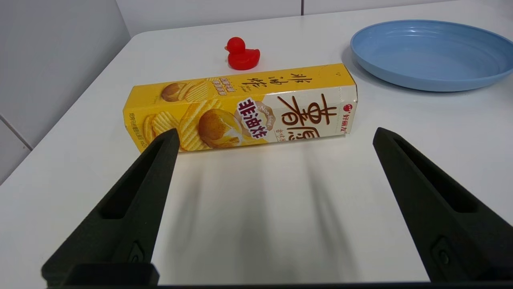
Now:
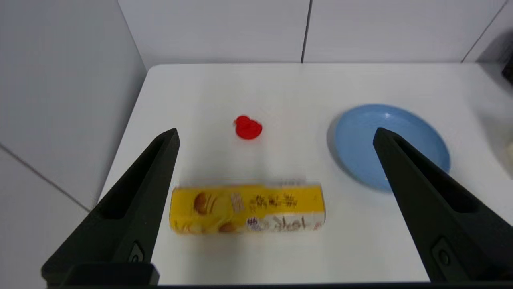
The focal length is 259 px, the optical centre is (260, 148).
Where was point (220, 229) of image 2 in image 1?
[200, 129]
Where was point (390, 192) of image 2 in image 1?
[439, 93]
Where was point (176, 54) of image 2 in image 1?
[163, 20]
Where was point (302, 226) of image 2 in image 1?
[323, 115]
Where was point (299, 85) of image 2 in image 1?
[301, 28]
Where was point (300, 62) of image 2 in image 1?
[301, 15]
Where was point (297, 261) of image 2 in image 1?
[323, 171]
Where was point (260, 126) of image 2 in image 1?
[257, 52]
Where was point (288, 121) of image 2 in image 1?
[292, 52]
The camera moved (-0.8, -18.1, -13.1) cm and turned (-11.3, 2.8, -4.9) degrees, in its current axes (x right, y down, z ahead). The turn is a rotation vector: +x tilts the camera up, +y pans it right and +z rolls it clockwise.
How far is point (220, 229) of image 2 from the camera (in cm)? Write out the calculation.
Match in image 1: (200, 129)
Lens distortion: small
With the camera's turn undone = (200, 129) rotated by (11.3, -2.8, 4.9) degrees = (188, 70)
Shift in y = 70 - 229 = -159 px
Pixels from centre = 70 - 148 = -78 px
Depth = (focal length * move down - pixels from centre * move ahead) / shift = (259 * (-18.1) - (-78) * (-13.1)) / (-159) = (-4687.9 - 1021.8) / (-159) = -5709.7 / (-159) = 35.9 cm
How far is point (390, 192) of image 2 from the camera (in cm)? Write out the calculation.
Match in image 1: (439, 93)
Lens distortion: small
With the camera's turn undone = (439, 93) rotated by (11.3, -2.8, 4.9) degrees = (437, 55)
Shift in y = 55 - 192 = -137 px
Pixels from centre = 55 - 148 = -93 px
Depth = (focal length * move down - pixels from centre * move ahead) / shift = (259 * (-18.1) - (-93) * (-13.1)) / (-137) = (-4687.9 - 1218.3) / (-137) = -5906.2 / (-137) = 43.1 cm
